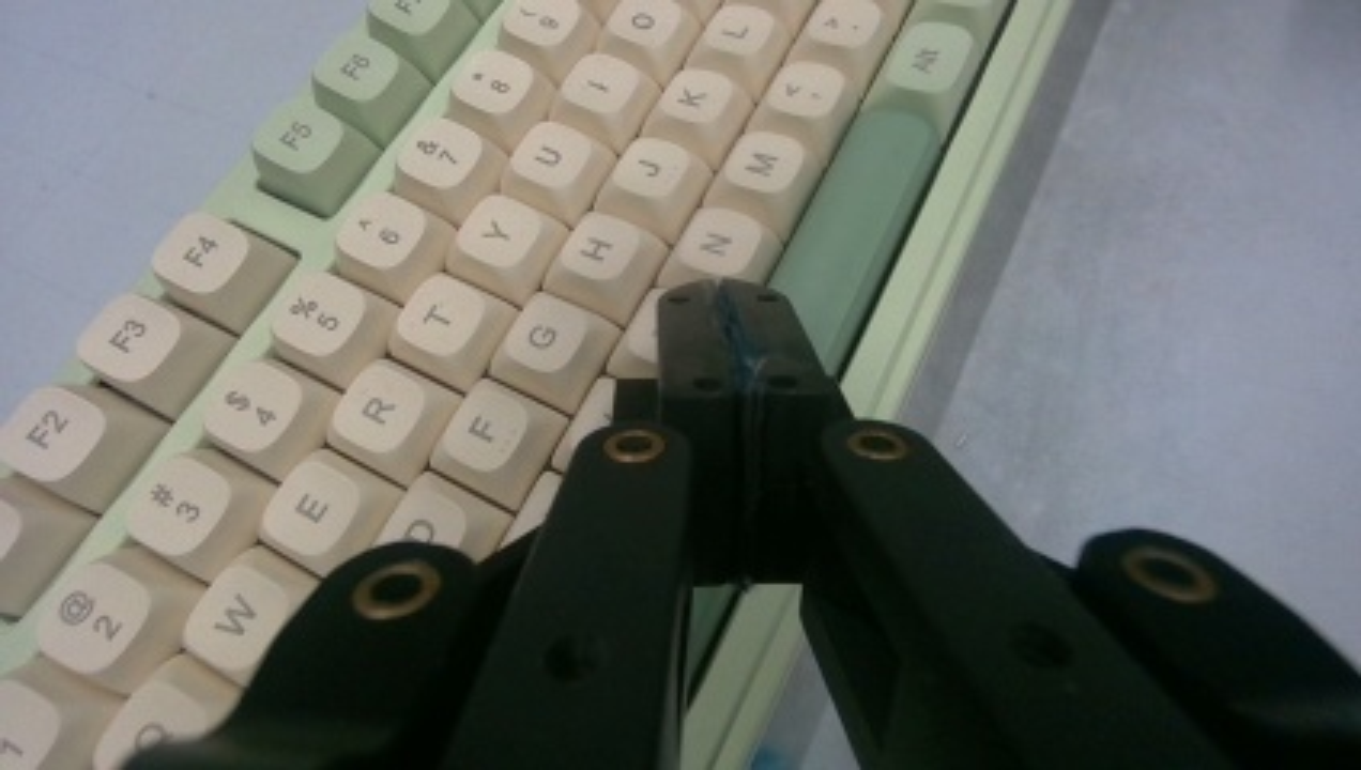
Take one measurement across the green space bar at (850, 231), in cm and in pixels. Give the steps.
Real size: about 1.7 cm
Endpoints: (806, 211), (893, 252)
Size in pixels = sqrt((893 - 806)^2 + (252 - 211)^2) = 96 px
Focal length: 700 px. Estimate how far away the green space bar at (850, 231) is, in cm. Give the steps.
Distance = focal length * real size / size in pixels = 700 * 1.7 / 96 = 12.4 cm
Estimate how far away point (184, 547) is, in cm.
10.8
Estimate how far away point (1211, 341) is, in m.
0.135
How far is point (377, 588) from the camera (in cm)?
6.2
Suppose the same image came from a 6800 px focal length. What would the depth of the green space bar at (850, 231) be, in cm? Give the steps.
Distance = focal length * real size / size in pixels = 6800 * 1.7 / 96 = 120.4 cm
